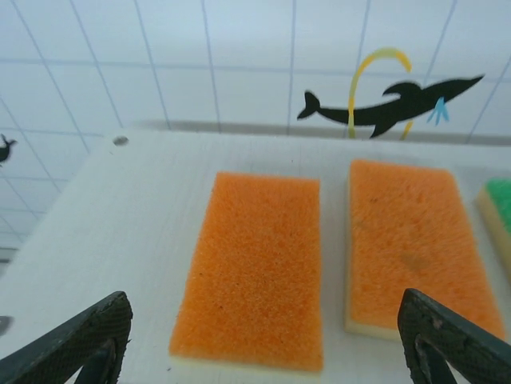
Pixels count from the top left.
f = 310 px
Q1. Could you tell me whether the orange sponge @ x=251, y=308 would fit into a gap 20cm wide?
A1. Yes

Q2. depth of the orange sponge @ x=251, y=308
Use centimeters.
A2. 14.5

